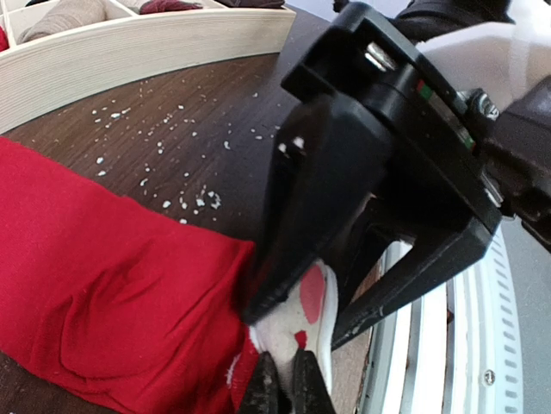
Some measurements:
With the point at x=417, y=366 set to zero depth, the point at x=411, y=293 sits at -1.4 inches.
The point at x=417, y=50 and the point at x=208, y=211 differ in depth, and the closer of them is the point at x=417, y=50.
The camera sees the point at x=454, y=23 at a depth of 3.2 inches.
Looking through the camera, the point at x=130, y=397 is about 2.9 inches away.
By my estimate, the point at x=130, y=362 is 3.1 inches from the camera.
